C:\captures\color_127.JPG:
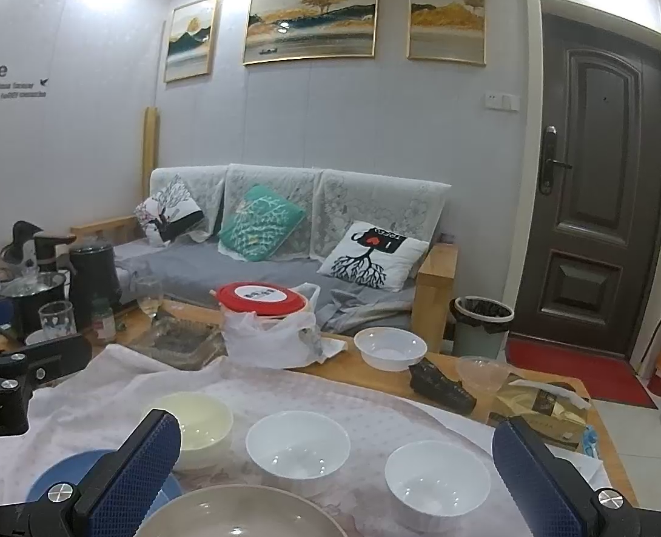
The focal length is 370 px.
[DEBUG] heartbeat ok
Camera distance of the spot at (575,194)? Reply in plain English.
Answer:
It's 5.6 ft away.
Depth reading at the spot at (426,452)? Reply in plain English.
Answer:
Its depth is about 1.3 ft.
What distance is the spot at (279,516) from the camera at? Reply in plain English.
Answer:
Looks like 1.0 ft.
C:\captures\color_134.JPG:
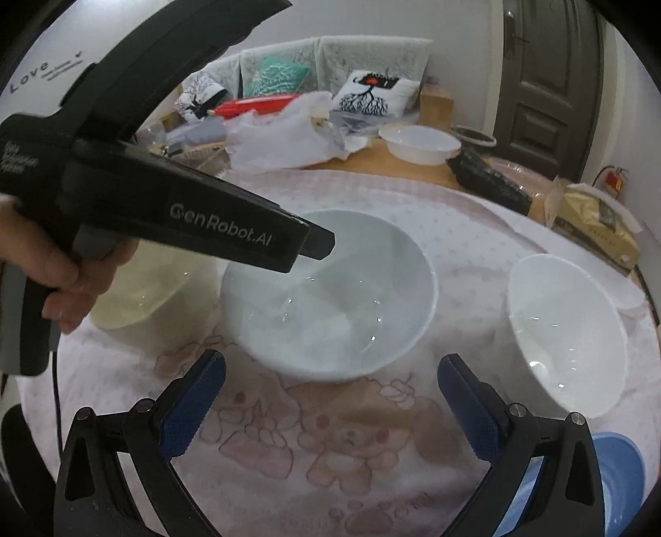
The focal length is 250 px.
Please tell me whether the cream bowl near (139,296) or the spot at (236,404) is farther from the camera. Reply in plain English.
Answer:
The cream bowl near (139,296) is further.
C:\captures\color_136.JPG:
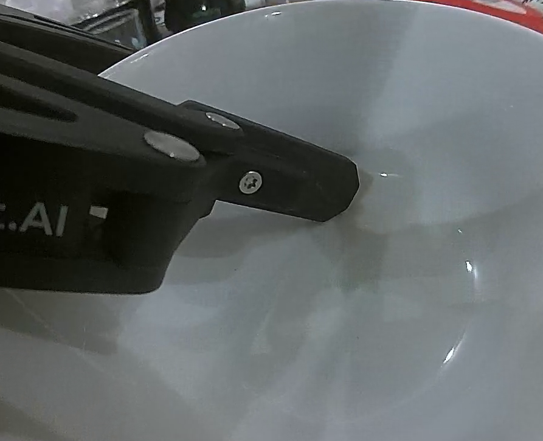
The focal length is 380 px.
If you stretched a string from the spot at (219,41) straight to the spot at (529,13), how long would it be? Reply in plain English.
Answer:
Estimated: 1.2 ft.
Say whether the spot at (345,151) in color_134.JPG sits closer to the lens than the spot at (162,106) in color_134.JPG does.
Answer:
Yes
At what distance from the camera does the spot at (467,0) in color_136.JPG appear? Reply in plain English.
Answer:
Its depth is about 0.9 ft.
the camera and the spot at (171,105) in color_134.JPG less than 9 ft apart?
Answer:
Yes
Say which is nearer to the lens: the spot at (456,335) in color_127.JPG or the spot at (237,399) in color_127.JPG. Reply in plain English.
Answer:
the spot at (237,399) in color_127.JPG
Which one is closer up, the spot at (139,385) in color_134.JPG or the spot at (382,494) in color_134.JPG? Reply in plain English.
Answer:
Should be the spot at (382,494) in color_134.JPG.
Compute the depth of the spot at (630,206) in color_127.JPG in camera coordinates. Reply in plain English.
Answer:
I'd say 5.2 ft.
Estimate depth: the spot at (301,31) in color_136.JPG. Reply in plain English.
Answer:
Estimated at 0.3 ft.
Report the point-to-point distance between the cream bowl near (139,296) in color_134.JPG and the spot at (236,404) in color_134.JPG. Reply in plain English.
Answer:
The distance is about 0.5 ft.
